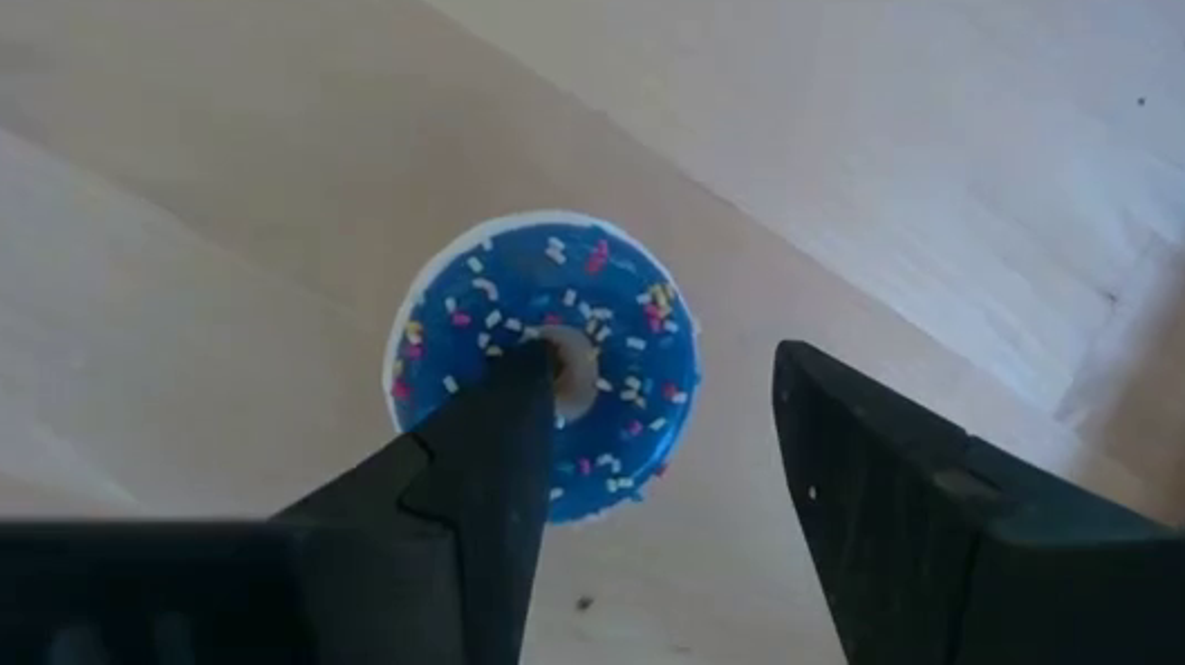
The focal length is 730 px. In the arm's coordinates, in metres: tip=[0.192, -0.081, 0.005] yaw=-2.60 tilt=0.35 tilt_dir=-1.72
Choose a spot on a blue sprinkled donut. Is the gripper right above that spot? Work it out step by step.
Blue sprinkled donut: pixel (545, 269)
Where the gripper would land: (675, 381)
Gap right in the image ≈ -0.020 m
Gap up in the image ≈ 0.018 m
Image right, in the arm's axes = (cos(yaw), sin(yaw)) = (cos(-2.60), sin(-2.60)) = (-0.857, -0.516)
Image up, in the arm's axes = (-sin(yaw), cos(yaw)) = (0.516, -0.857)
Move = gap right × image right + gap up × image up = -0.020 × (-0.857, -0.516) + 0.018 × (0.516, -0.857) = (0.026, -0.005) m
Target = tip + move = (0.192, -0.081) + (0.026, -0.005) = (0.218, -0.086) m
Length of the move = √(0.026² + (-0.005)²) = 0.026 m
Lined up (within 0.02 m)? 0.026 ≥ 0.02, so no
